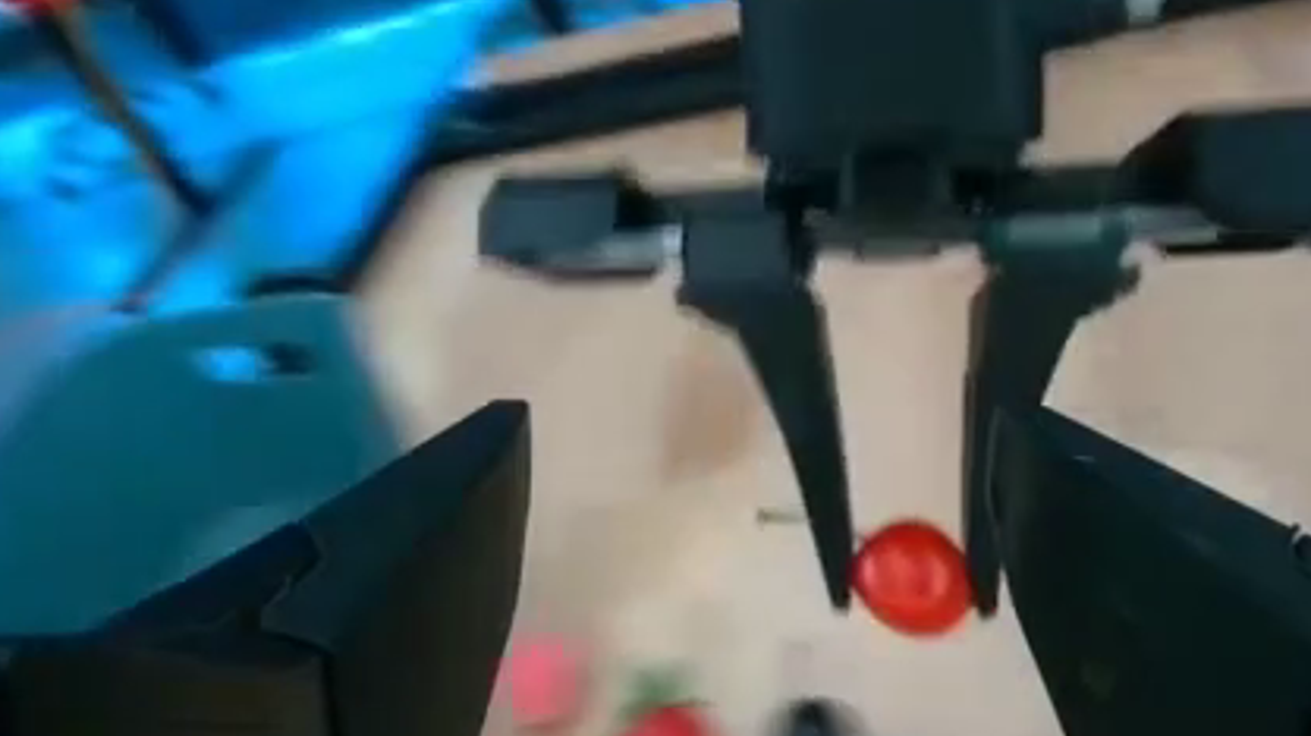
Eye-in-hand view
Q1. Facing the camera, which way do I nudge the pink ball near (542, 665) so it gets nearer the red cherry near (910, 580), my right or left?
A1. left

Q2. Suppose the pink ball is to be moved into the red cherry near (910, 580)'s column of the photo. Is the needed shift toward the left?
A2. no

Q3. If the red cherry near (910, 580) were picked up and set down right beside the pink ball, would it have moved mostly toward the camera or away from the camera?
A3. away from the camera

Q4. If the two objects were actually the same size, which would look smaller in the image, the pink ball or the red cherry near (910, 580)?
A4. the pink ball

